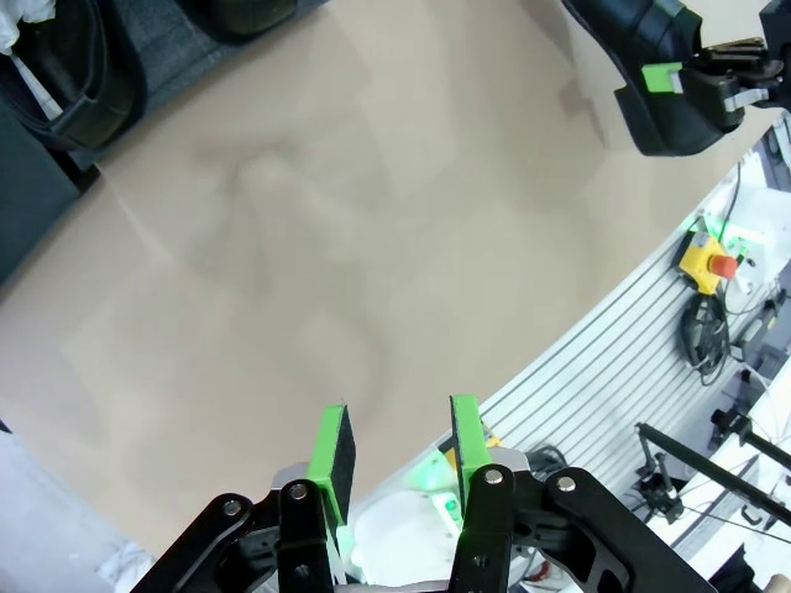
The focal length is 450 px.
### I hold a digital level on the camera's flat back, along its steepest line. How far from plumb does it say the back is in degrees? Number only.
69

